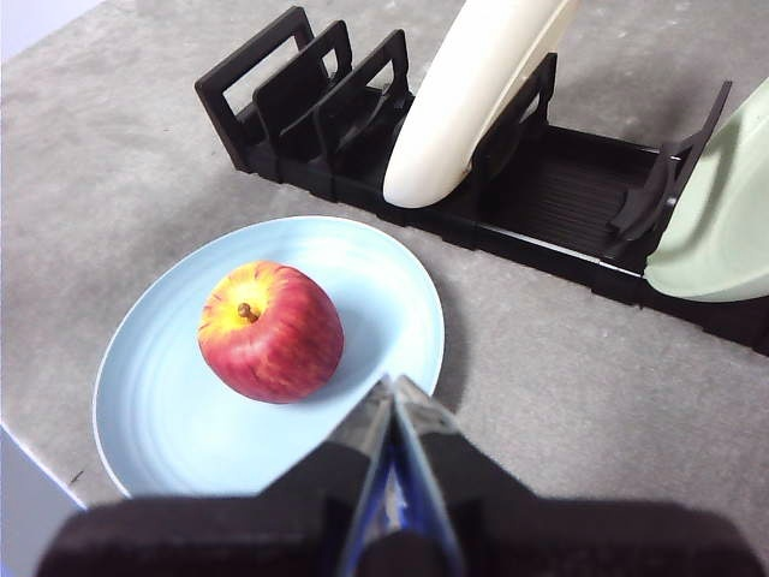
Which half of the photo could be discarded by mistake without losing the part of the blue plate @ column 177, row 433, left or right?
Right
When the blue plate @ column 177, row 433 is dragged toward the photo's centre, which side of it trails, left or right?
Left
